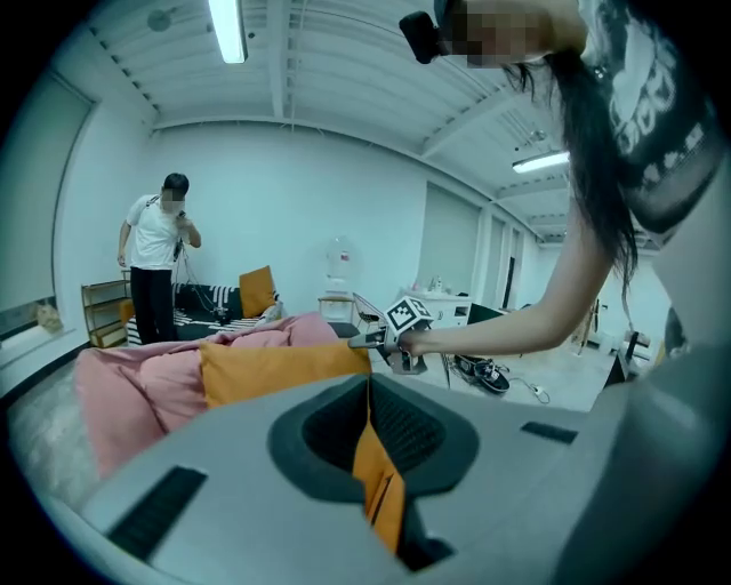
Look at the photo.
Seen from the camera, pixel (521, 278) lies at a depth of 348 cm.
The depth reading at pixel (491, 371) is 147 cm.
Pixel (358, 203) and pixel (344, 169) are 47 cm apart.
